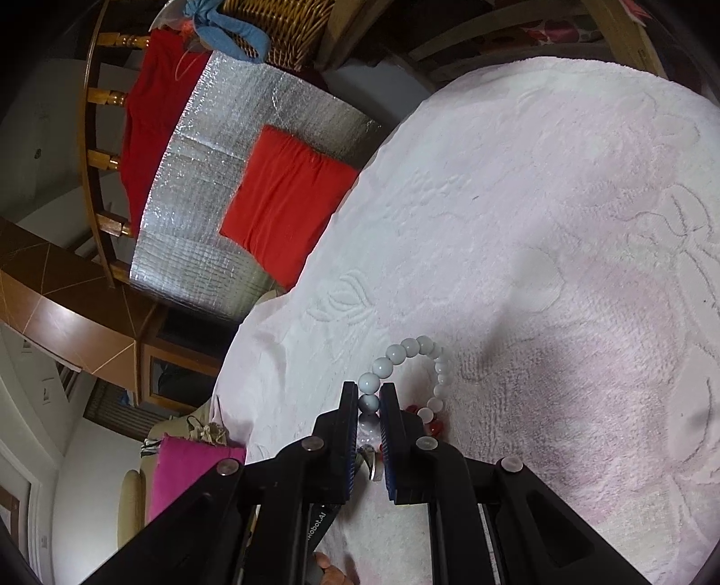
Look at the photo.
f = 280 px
The spot at pixel x=589, y=285 and the spot at pixel x=533, y=181: how much farther off is the second one, in centimetres? Write numbers in words.
Five centimetres.
camera to the spot at pixel x=474, y=200 distance pls
(in centimetres) Write numbers in words.
Twenty-two centimetres.
Determine whether the spot at pixel x=323, y=477 or the spot at pixel x=434, y=367 is closer to the camera.
The spot at pixel x=323, y=477.
Seen from the camera, which is farther off, the spot at pixel x=185, y=288 or the spot at pixel x=295, y=354?
The spot at pixel x=185, y=288.
